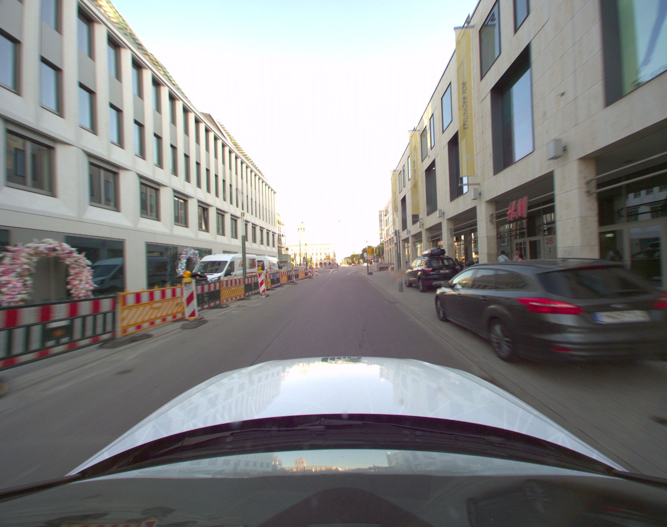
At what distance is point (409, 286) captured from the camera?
14.6 m

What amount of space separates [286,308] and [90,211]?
9702 mm

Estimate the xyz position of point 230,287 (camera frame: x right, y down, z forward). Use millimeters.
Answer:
(-4548, 1058, 10509)

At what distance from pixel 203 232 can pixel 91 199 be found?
27.7ft

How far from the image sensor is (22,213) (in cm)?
838

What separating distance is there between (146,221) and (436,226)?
19.8 m

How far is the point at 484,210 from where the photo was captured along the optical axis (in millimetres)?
12569

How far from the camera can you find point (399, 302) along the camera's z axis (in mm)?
9875

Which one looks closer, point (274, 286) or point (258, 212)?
point (274, 286)

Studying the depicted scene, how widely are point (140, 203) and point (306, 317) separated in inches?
489

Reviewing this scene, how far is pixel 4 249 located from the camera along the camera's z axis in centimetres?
809

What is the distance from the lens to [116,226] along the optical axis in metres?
11.7

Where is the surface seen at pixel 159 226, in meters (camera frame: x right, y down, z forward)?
(-10.51, -2.09, 14.72)

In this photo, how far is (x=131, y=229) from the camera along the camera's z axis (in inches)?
495

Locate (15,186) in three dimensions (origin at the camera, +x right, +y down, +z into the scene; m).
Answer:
(-10.97, -2.54, 8.49)

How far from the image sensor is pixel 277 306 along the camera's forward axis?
31.5 feet

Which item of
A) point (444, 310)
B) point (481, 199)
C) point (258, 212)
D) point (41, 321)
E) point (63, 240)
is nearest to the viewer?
point (41, 321)

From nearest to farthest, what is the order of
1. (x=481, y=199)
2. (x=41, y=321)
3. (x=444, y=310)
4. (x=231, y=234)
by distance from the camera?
(x=41, y=321), (x=444, y=310), (x=481, y=199), (x=231, y=234)

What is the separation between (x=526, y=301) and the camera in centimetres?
332

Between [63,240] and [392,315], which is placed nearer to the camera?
[392,315]

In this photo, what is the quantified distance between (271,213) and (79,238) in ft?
87.0

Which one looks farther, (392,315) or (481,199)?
(481,199)

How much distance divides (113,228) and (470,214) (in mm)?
19352
